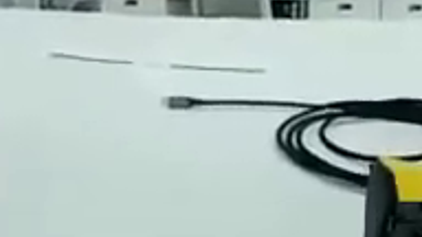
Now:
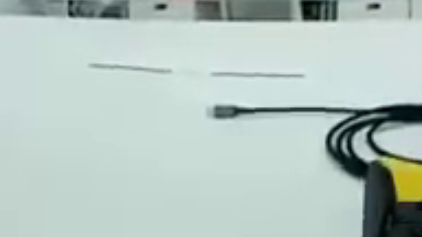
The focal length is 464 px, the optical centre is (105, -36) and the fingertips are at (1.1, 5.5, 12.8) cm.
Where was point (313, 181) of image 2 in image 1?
[273, 173]
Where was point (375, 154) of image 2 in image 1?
[327, 149]
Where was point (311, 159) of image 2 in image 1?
[261, 150]
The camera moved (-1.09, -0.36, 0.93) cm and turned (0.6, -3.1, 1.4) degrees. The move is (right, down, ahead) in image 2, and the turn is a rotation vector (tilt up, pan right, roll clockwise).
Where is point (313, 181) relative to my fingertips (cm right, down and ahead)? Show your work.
Match in image 1: (273, 173)
Lens distortion: too large to triangulate
Estimated depth: about 24.5 cm
Right of the camera: about 12.9 cm
Down from the camera: about 13.5 cm
Offset = (right, down, depth) - fingertips = (12.9, 13.5, 24.5) - (1.1, 5.5, 12.8) = (11.8, 8.0, 11.7) cm
Would closing now pinch that exact spot? no
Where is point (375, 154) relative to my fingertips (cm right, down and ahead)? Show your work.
Match in image 1: (327, 149)
Lens distortion: too large to triangulate
Estimated depth: about 26.4 cm
Right of the camera: about 18.8 cm
Down from the camera: about 13.3 cm
Offset = (right, down, depth) - fingertips = (18.8, 13.3, 26.4) - (1.1, 5.5, 12.8) = (17.7, 7.8, 13.6) cm
Would closing now pinch that exact spot? no
